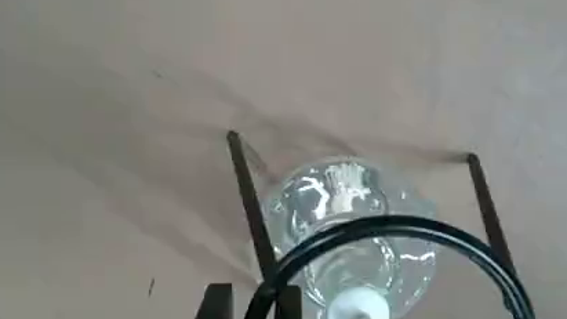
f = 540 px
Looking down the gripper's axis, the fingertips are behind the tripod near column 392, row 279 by 5.1 cm.
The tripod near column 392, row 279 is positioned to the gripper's right.
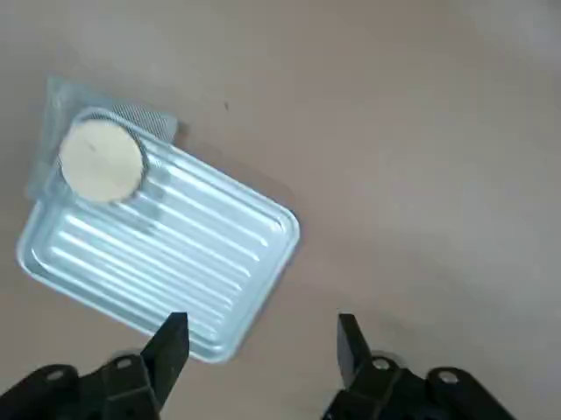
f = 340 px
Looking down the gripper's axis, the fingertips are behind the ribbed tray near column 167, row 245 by 21.5 cm.
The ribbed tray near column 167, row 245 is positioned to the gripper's left.
